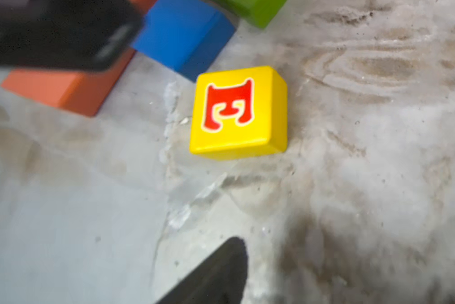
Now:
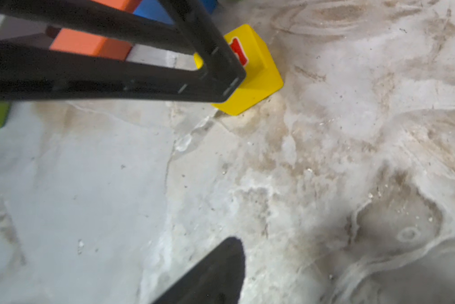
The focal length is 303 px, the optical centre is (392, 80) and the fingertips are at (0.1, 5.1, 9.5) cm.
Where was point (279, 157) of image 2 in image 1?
[301, 255]
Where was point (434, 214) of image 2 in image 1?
out of view
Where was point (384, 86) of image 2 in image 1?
[438, 174]
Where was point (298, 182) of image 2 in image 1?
[325, 294]
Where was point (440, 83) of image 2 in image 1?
out of view
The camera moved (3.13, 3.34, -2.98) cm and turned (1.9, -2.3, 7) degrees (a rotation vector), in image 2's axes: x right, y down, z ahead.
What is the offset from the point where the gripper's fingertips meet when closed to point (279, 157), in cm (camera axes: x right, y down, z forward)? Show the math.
Same point in image 1: (301, 255)
Lens distortion: small
With the camera's turn undone = (301, 255) rotated by (-1.9, 2.3, -7) degrees = (335, 276)
Disparity in y = 276 - 157 = 119 px
Pixels from centre = 276 - 80 = 196 px
Depth = (focal length · move down - pixels from centre · move ahead) / disparity = (303 · 3.34 - 196 · (-2.98)) / 119 = (1012.02 - (-584.08)) / 119 = 1596.1 / 119 = 13.4 cm
Right of the camera ≈ -5.0 cm
Down from the camera ≈ 3.2 cm
From the fingertips = (right, down, depth) - fingertips = (-5.0, 3.2, 13.4) - (0.1, 5.1, 9.5) = (-5.1, -1.9, 3.9) cm
Between the fingers? no
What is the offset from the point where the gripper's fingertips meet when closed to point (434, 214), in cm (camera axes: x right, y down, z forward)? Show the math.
Same point in image 1: out of view, so can't triangulate
Depth by eye ≈ 12.5 cm
Right of the camera ≈ 1.8 cm
Down from the camera ≈ 5.2 cm
From the fingertips = (right, down, depth) - fingertips = (1.8, 5.2, 12.5) - (0.1, 5.1, 9.5) = (1.7, 0.1, 3.0) cm
Between the fingers? no
